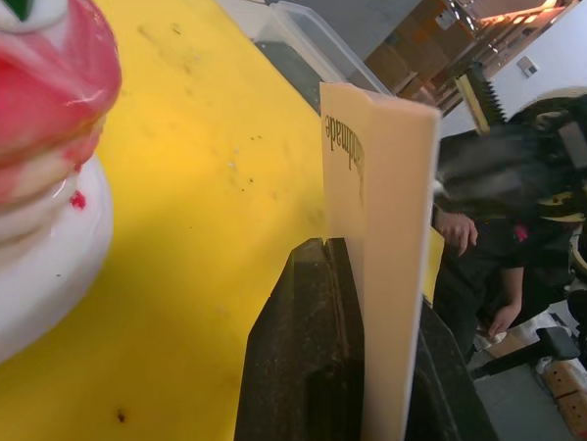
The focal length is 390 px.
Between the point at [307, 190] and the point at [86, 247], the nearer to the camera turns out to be the point at [86, 247].
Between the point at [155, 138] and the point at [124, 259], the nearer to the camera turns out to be the point at [124, 259].
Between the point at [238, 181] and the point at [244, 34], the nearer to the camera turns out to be the point at [238, 181].
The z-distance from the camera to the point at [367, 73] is 46.7 cm.
